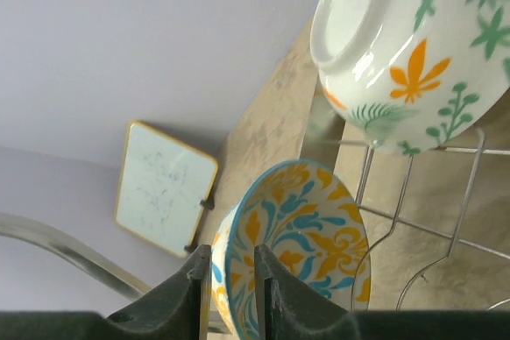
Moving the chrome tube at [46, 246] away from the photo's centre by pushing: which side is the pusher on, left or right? Right
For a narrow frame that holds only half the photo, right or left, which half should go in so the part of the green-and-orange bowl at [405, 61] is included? Right
